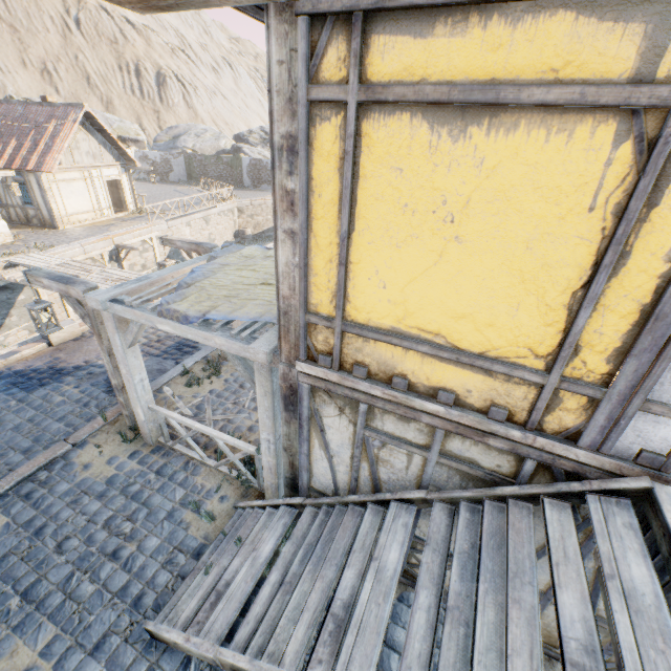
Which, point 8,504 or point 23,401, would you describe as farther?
point 23,401

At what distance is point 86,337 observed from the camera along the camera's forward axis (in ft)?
30.8

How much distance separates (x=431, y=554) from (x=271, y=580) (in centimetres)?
184

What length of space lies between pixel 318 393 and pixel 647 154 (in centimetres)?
308

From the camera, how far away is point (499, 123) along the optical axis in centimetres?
203

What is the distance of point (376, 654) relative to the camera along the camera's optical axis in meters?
2.49

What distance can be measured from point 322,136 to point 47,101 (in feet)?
83.5

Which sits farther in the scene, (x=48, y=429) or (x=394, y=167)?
(x=48, y=429)

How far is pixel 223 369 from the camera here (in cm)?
841

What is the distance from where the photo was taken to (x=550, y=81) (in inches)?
73.0

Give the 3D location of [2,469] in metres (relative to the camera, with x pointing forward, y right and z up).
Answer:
(5.71, -5.66, -2.27)

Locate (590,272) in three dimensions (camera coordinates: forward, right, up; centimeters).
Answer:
(217, 165, 41)

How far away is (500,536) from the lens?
2.78m

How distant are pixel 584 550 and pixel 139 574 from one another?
17.1 feet

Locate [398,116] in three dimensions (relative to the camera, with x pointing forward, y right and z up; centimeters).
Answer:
(223, 42, 145)

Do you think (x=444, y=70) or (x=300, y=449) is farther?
(x=300, y=449)

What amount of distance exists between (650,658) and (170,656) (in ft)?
14.7

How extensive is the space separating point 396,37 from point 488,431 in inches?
117

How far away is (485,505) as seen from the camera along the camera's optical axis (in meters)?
3.03

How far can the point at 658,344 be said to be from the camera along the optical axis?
2.16 meters

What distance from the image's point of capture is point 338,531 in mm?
3711

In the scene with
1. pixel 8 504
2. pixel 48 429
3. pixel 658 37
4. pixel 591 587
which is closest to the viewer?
pixel 658 37

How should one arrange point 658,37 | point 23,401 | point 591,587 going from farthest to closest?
point 23,401 > point 591,587 > point 658,37
